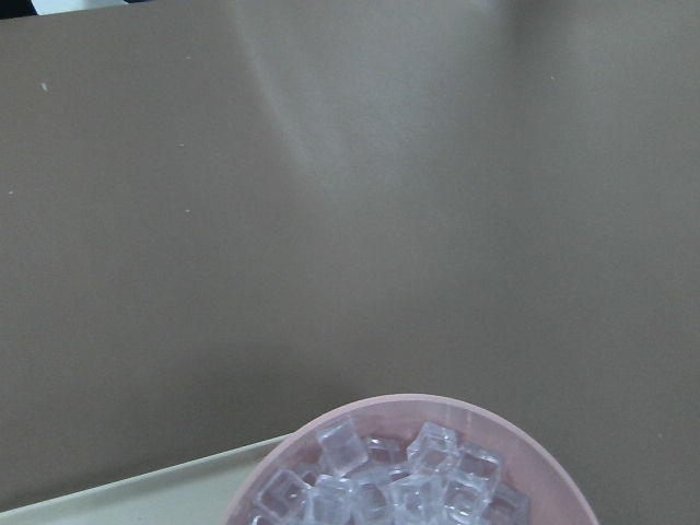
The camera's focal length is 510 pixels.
Q: Say how much deeper the spot at 511,229 sits than the spot at 175,371. Roughly is fine. Say it as you would aloud.
A: Eight centimetres
Q: I'd like the distance from the camera to the spot at 162,60. Roughly is fine. Say it as you would aloud.
A: Forty-three centimetres
Q: Tell me if the spot at 614,231 is beyond 90 centimetres from the camera.
A: No
